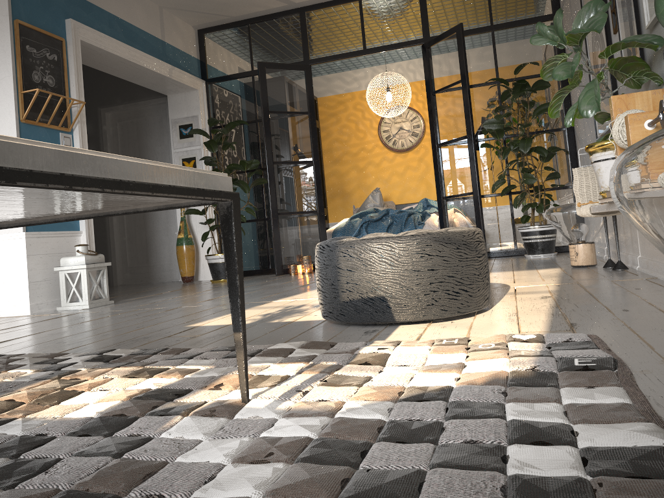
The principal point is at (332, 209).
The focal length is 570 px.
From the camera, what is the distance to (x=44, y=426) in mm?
1181

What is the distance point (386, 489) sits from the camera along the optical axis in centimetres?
74

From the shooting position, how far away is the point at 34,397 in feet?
4.71

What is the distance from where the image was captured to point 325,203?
907 cm

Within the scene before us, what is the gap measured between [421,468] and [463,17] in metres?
5.85

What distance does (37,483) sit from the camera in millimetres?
873

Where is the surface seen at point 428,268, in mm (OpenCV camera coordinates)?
(357, 217, 2113)

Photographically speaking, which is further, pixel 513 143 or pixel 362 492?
pixel 513 143

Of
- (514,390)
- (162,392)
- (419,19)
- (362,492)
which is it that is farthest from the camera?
(419,19)

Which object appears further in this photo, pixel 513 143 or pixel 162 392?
pixel 513 143

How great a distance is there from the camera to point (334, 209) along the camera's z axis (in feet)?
30.0

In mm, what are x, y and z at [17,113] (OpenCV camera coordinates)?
(-2289, -698, 4171)

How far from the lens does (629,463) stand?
756 mm

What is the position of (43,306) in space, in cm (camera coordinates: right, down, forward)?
(-212, 71, 421)

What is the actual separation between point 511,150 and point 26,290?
4180mm

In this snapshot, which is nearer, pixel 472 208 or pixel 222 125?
pixel 472 208

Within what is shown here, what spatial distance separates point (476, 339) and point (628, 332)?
444mm

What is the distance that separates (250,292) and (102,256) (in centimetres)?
120

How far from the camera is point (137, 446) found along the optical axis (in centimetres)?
101

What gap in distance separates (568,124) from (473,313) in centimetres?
101

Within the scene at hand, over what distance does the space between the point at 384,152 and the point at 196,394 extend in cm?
778

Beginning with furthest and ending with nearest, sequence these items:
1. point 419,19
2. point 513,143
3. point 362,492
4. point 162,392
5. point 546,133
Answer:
point 419,19 > point 546,133 > point 513,143 > point 162,392 > point 362,492

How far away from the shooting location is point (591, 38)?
404 centimetres
